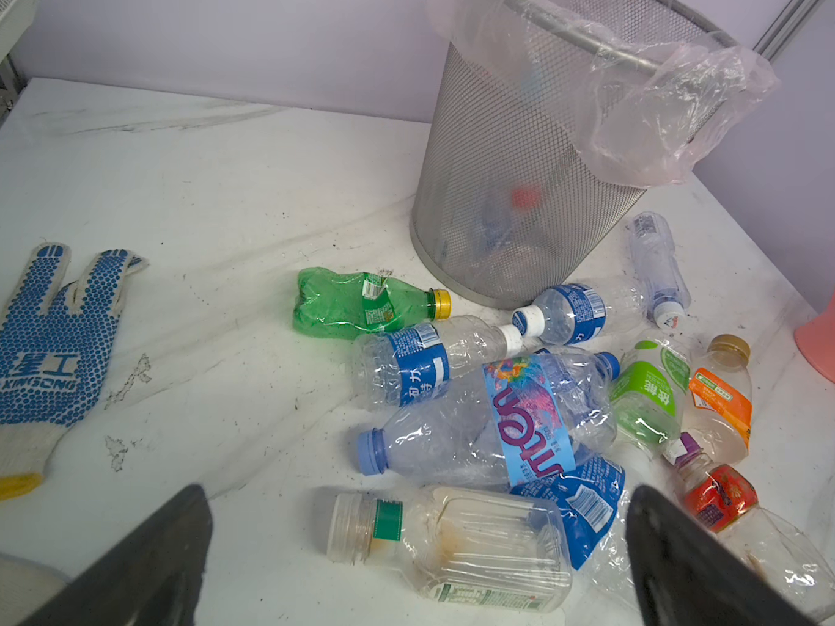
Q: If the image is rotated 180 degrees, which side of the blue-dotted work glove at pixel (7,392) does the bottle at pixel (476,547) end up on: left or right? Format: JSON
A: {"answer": "left"}
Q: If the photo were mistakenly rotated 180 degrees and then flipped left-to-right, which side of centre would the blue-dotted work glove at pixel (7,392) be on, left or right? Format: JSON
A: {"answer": "left"}
